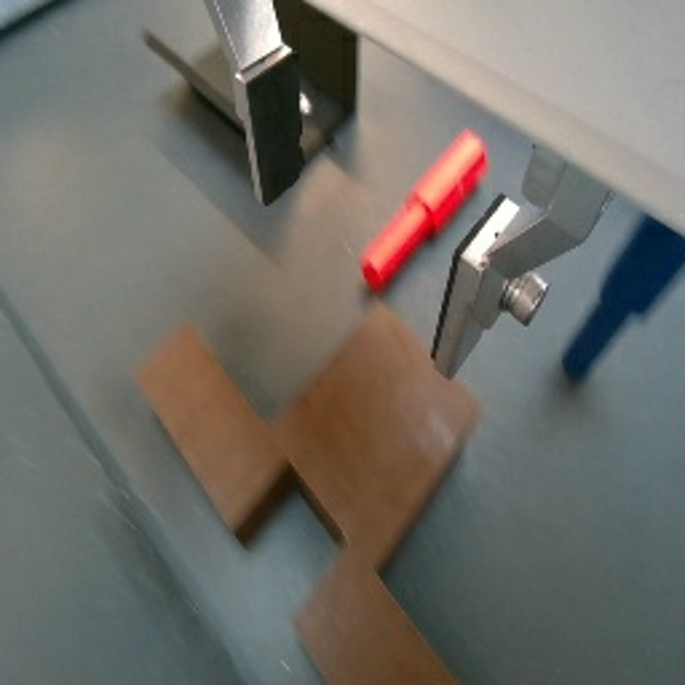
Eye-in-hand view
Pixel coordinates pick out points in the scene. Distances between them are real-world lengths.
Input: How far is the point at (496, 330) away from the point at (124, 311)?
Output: Just about 21.2 centimetres.
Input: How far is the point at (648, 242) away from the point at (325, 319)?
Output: Just about 14.9 centimetres.
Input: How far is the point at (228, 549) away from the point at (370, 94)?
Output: Just about 25.7 centimetres.
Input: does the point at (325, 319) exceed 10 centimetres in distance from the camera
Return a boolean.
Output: true
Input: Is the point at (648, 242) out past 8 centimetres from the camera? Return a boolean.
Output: true
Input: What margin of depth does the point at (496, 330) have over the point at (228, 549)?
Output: My estimate is 4.3 centimetres.
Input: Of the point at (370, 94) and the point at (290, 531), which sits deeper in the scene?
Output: The more distant is the point at (370, 94).
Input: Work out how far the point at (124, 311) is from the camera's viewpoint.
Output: 24.1 centimetres, roughly.
